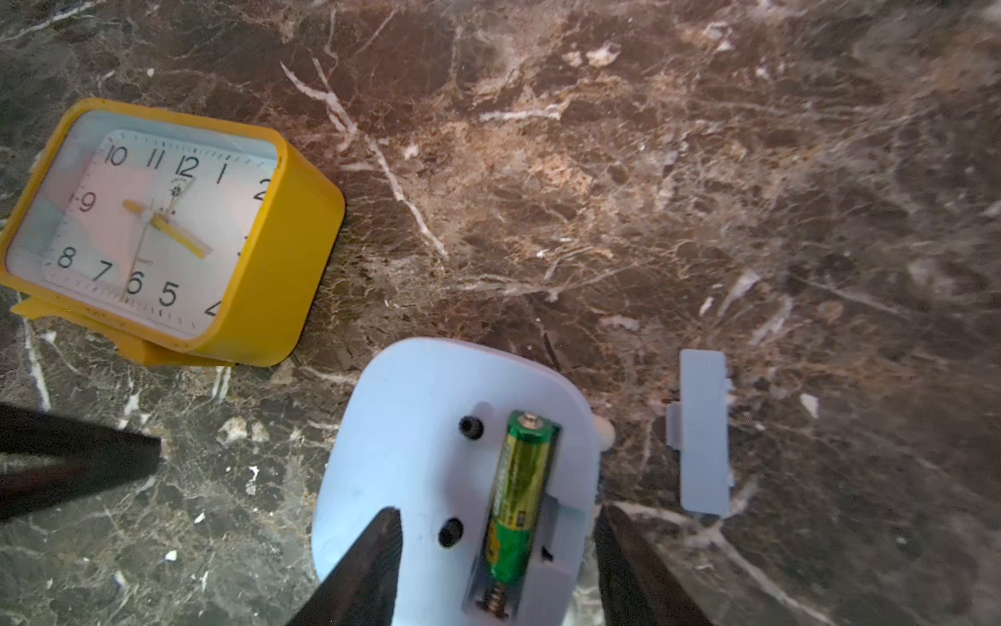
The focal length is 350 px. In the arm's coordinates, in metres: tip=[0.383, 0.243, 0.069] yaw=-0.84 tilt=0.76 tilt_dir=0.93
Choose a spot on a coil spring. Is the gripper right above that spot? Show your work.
Coil spring: pixel (496, 602)
Spot straight below the gripper: (499, 519)
Offset right in the image ≈ -0.003 m
Offset up in the image ≈ -0.021 m
Image right, in the arm's axes = (cos(yaw), sin(yaw)) = (cos(-0.84), sin(-0.84)) = (0.667, -0.745)
Image up, in the arm's axes = (-sin(yaw), cos(yaw)) = (0.745, 0.667)
Move = offset right × image right + offset up × image up = -0.003 × (0.667, -0.745) + (-0.021) × (0.745, 0.667) = (-0.018, -0.012) m
New position = tip + move = (0.383, 0.243) + (-0.018, -0.012) = (0.365, 0.231) m
Length of the move = √((-0.018)² + (-0.012)²) = 0.022 m
Lined up (within 0.02 m)? 0.022 ≥ 0.02, so no
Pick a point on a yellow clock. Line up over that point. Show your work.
Yellow clock: pixel (161, 227)
Spot straight below the gripper: (499, 519)
Offset right in the image ≈ -0.164 m
Offset up in the image ≈ 0.107 m
Image right, in the arm's axes = (cos(yaw), sin(yaw)) = (cos(-0.84), sin(-0.84)) = (0.667, -0.745)
Image up, in the arm's axes = (-sin(yaw), cos(yaw)) = (0.745, 0.667)
Move = offset right × image right + offset up × image up = -0.164 × (0.667, -0.745) + 0.107 × (0.745, 0.667) = (-0.030, 0.194) m
New position = tip + move = (0.383, 0.243) + (-0.030, 0.194) = (0.353, 0.437) m
Length of the move = √((-0.030)² + 0.194²) = 0.196 m
Lined up already (within 0.02 m)? 0.196 ≥ 0.02, so no
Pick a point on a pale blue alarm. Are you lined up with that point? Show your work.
Pale blue alarm: pixel (412, 434)
Spot straight below the gripper: (499, 519)
Offset right in the image ≈ -0.029 m
Offset up in the image ≈ 0.022 m
Image right, in the arm's axes = (cos(yaw), sin(yaw)) = (cos(-0.84), sin(-0.84)) = (0.667, -0.745)
Image up, in the arm's axes = (-sin(yaw), cos(yaw)) = (0.745, 0.667)
Move = offset right × image right + offset up × image up = -0.029 × (0.667, -0.745) + 0.022 × (0.745, 0.667) = (-0.003, 0.036) m
New position = tip + move = (0.383, 0.243) + (-0.003, 0.036) = (0.380, 0.279) m
Length of the move = √((-0.003)² + 0.036²) = 0.036 m
Lined up (within 0.02 m)? 0.036 ≥ 0.02, so no
